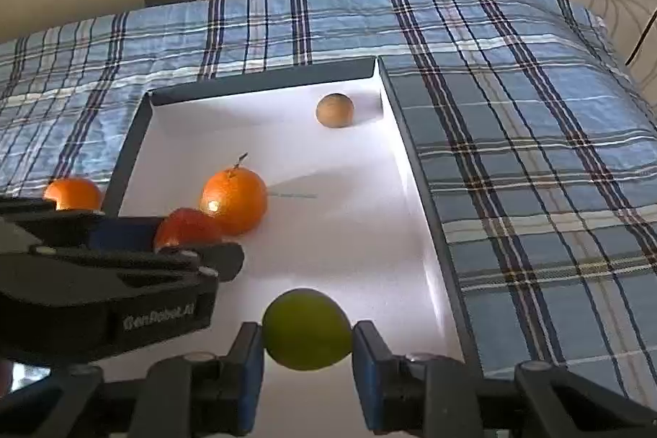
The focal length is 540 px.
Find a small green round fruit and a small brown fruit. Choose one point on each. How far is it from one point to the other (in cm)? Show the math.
Small green round fruit: at (305, 325), depth: about 14.1 cm
Small brown fruit: at (337, 113), depth: about 36.8 cm
Difference across the image: about 9.8 cm
Depth difference = 36.8 - 14.1 = 22.7 cm
Distance = sqrt(difference across the image^2 + depth difference^2) = sqrt(9.8^2 + 22.7^2) = 24.7 cm
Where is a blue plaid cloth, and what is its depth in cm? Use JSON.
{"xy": [597, 256], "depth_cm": 26.0}
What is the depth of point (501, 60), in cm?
42.3
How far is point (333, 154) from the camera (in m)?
0.355
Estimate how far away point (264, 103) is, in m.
0.383
